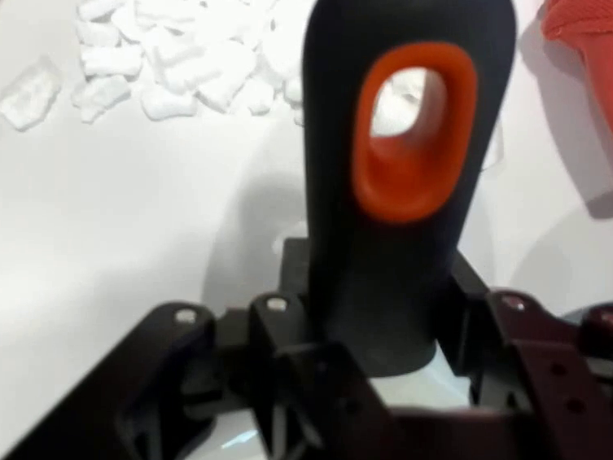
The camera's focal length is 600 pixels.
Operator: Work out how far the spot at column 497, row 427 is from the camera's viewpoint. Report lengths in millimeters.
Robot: It's roughly 97mm from the lens.
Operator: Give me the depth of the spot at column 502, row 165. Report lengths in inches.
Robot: Depth: 12.0in.
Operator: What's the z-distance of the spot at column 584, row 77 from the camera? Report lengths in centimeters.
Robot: I'd estimate 29.4cm.
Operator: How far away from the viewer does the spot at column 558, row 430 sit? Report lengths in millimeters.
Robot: The spot at column 558, row 430 sits about 86mm away.
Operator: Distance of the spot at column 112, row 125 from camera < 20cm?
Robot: No
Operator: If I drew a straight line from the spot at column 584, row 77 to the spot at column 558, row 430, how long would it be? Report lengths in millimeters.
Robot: About 250mm.
